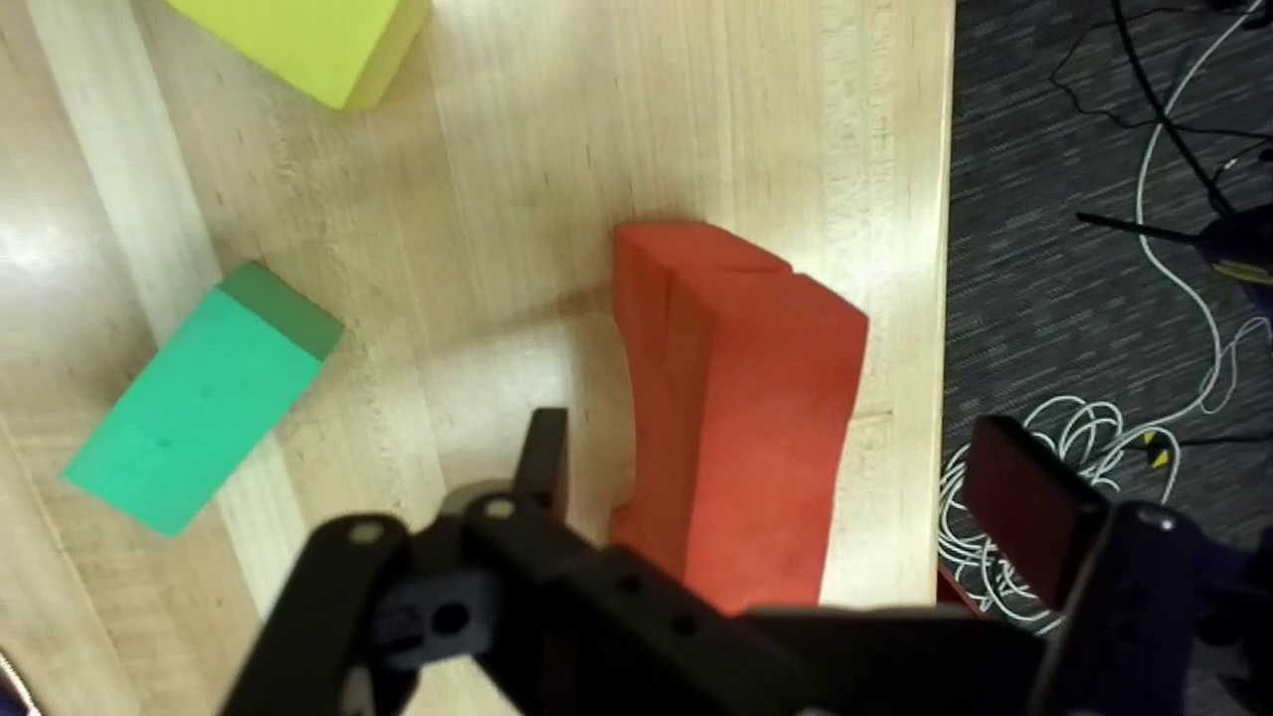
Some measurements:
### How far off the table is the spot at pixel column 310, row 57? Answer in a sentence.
Its height is 0.071 metres.

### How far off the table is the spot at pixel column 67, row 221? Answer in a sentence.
It's 0.000 metres up.

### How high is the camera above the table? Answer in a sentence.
The camera is at 0.252 metres.

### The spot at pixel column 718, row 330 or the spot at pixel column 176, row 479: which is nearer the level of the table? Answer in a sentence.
The spot at pixel column 176, row 479 is lower.

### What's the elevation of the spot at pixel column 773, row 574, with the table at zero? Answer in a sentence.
It's 0.107 metres up.

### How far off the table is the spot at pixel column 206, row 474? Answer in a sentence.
It's 0.038 metres up.

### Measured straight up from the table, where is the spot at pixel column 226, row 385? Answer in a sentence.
Its height is 0.039 metres.

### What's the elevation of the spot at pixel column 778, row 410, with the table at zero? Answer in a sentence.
Its height is 0.109 metres.

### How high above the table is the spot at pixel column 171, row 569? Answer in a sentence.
It's 0.000 metres up.

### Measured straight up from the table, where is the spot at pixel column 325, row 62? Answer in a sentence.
It's 0.072 metres up.

